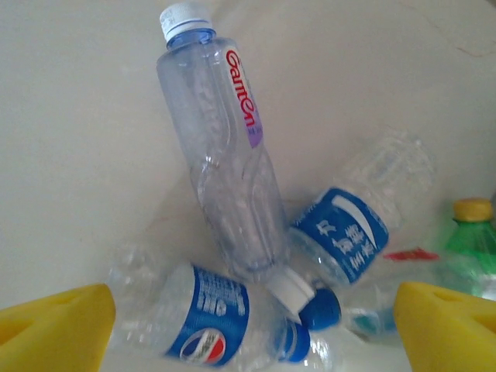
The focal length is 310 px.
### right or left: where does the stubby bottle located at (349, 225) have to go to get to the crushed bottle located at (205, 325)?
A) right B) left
B

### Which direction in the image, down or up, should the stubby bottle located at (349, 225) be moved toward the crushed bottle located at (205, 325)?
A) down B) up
A

